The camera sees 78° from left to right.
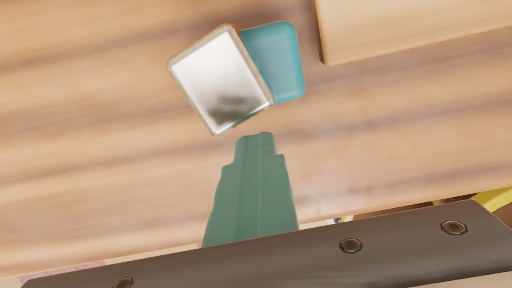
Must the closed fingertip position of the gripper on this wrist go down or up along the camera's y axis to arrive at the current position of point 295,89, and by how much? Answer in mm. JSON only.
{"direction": "up", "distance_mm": 40}

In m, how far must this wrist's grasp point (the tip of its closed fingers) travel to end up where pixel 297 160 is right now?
0.08

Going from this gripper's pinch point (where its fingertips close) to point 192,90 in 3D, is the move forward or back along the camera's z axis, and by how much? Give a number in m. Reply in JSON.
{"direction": "back", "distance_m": 0.018}

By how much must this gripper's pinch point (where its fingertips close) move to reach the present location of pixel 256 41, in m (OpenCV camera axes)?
(-0.001, -0.066, 0.004)

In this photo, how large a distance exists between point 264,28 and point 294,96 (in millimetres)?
45

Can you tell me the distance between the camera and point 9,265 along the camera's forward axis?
0.30 metres

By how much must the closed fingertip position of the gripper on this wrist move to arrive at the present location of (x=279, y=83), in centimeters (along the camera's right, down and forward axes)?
(1.3, -4.3, 1.3)

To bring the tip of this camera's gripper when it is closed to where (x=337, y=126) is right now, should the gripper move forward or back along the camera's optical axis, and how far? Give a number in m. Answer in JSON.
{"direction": "forward", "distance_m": 0.058}

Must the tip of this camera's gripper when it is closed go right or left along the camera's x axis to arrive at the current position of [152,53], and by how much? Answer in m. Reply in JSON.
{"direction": "left", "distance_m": 0.075}

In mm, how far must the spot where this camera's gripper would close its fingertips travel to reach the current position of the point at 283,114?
65

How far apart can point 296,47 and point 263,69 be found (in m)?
0.02

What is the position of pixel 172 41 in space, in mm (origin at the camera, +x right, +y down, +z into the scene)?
(-59, -72, 222)

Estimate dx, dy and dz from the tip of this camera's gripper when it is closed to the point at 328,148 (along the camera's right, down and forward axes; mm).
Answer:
(56, -2, 65)

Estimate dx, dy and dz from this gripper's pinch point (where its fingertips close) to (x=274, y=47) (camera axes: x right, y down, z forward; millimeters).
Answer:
(10, -63, 5)

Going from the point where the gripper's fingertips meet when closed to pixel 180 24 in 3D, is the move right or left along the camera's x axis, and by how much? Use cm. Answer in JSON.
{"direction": "left", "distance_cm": 5.4}

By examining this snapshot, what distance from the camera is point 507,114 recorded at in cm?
24.0

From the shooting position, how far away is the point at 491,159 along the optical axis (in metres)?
0.25

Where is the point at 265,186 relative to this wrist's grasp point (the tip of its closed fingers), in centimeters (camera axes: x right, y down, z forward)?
(0.2, 1.1, -6.7)

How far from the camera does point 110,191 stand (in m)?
0.27

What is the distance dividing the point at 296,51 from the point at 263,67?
0.02 meters
